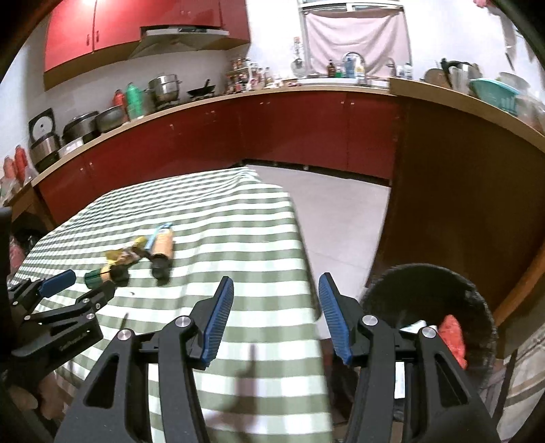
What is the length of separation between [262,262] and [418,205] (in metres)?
0.453

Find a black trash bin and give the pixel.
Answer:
[477, 307]

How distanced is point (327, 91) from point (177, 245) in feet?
5.143

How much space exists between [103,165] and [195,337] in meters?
1.433

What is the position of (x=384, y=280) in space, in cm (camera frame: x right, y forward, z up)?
(14.4, 24.5, -6.8)

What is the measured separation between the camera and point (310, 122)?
1.518m

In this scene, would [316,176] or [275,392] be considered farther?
[316,176]

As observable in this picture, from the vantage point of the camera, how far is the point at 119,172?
3.438 ft

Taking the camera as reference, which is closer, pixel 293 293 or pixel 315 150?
pixel 293 293

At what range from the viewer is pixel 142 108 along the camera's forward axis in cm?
121.2

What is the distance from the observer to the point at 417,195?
430 mm

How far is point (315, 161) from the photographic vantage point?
5.675ft

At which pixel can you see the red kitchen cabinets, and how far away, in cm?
[307, 130], 157.9 cm

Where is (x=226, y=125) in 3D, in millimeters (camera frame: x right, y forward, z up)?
(-456, 1736, 962)

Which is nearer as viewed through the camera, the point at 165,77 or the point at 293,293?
the point at 293,293

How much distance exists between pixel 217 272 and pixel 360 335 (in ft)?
0.514

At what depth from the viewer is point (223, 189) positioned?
1.235 feet

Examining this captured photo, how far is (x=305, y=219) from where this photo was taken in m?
1.300

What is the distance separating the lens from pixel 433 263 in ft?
1.624
